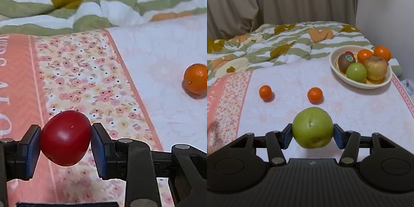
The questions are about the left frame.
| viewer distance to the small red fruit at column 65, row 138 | 5.3 inches. |
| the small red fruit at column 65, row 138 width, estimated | 1.1 inches. |
